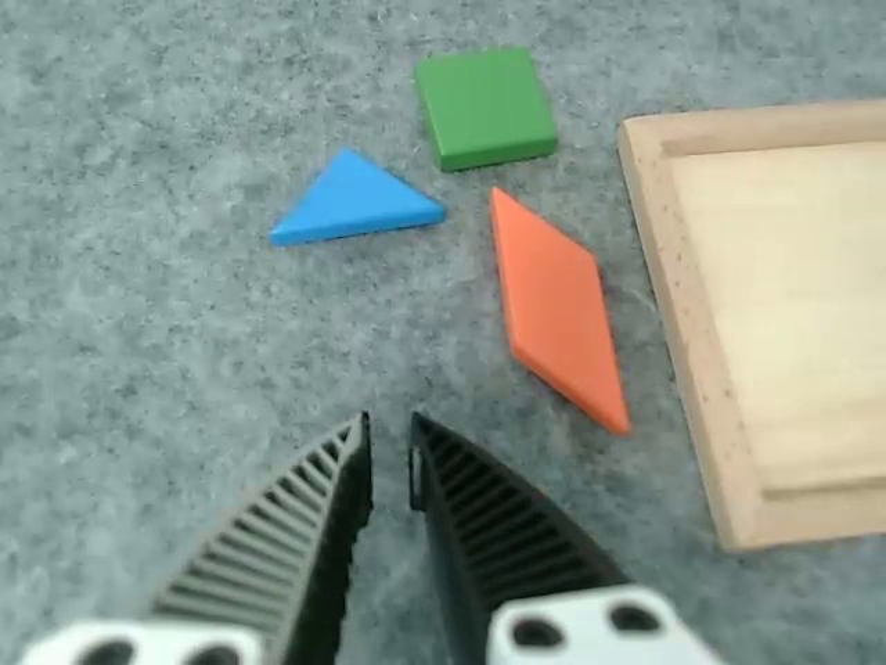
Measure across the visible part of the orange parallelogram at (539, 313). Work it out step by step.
Physical span ≈ 2.5 cm
Opposite edges: (505, 321), (604, 301)
Span in the image = √((604 − 505)² + (321 − 301)²) = 101 px
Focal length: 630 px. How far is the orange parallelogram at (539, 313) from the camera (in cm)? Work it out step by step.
Depth = focal length × physical span / span in the image = 630 × 2.5 / 101 = 15.6 cm
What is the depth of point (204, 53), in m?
0.183
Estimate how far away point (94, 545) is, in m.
0.141
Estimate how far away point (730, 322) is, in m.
0.158
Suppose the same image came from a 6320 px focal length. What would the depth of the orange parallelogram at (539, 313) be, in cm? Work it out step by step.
Depth = focal length × physical span / span in the image = 6320 × 2.5 / 101 = 156.4 cm
